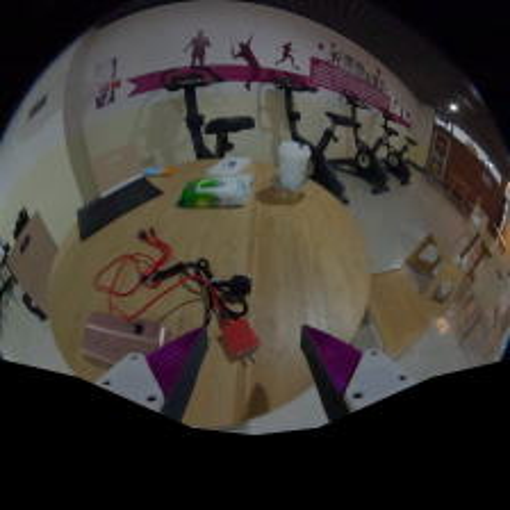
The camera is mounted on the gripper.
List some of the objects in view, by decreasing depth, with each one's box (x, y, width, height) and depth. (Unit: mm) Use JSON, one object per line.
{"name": "black exercise bike", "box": [382, 112, 35, 72], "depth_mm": 3007}
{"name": "black exercise bike", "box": [330, 91, 59, 103], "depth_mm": 2535}
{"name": "black exercise bike", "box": [269, 71, 84, 134], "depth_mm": 1783}
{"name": "blue marker", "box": [143, 166, 30, 12], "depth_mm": 677}
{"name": "green wet wipes pack", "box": [178, 175, 75, 32], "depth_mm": 500}
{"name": "black folder", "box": [77, 178, 85, 63], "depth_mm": 497}
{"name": "white cup", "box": [278, 141, 34, 48], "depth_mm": 463}
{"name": "red cable", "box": [93, 228, 128, 93], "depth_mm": 422}
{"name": "black power cord", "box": [153, 257, 97, 69], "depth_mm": 299}
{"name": "red charger", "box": [223, 319, 37, 41], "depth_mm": 258}
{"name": "pink power strip", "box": [82, 312, 89, 52], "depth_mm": 219}

